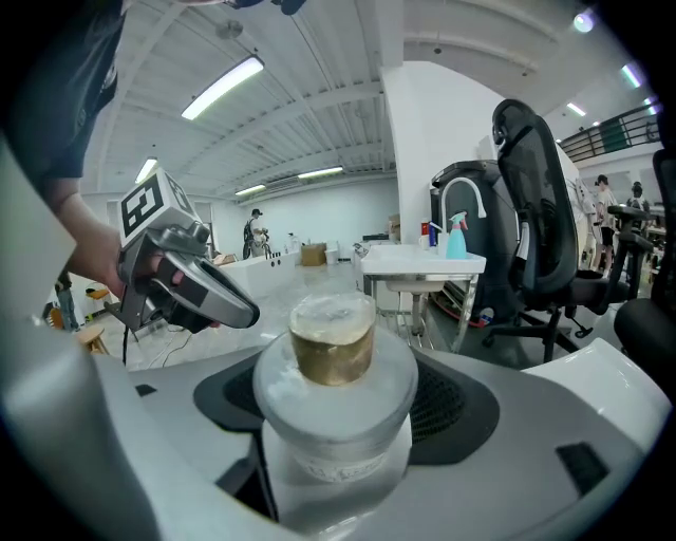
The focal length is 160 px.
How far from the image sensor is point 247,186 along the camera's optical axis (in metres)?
4.471

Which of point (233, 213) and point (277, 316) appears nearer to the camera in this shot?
point (277, 316)

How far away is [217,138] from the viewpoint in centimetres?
204.6

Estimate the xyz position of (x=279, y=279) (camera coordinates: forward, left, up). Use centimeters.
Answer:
(324.8, 118.4, -20.4)

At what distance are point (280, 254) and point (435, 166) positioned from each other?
306.7cm

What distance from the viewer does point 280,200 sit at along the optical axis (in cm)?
534.9

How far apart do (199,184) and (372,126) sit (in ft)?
16.325

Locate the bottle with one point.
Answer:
(334,369)

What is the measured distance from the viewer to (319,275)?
396.3cm

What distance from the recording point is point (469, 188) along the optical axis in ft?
2.467

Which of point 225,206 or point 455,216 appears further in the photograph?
point 225,206

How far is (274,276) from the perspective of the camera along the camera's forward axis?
307.3 centimetres

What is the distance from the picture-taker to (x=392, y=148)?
9.823ft

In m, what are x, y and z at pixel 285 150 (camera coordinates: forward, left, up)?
(3.100, 1.153, 2.753)

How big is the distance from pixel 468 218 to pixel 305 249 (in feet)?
16.165

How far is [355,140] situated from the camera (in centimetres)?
290.0

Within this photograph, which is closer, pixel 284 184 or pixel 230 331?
pixel 230 331

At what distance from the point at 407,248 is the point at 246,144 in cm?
362.5
